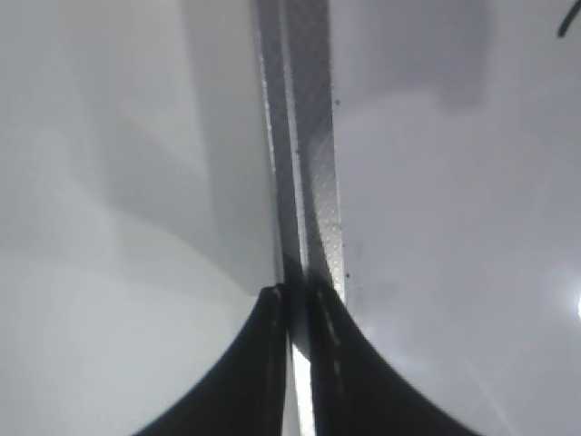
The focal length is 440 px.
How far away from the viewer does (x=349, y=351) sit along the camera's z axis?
85 millimetres

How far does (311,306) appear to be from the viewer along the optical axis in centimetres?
10.6

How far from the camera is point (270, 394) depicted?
0.234 ft

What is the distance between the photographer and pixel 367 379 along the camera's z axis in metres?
0.076

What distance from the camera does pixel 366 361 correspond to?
0.082 m

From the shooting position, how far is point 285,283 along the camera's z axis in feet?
0.396

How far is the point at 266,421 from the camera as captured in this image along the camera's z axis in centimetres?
6.4

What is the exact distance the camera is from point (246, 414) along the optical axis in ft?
0.223
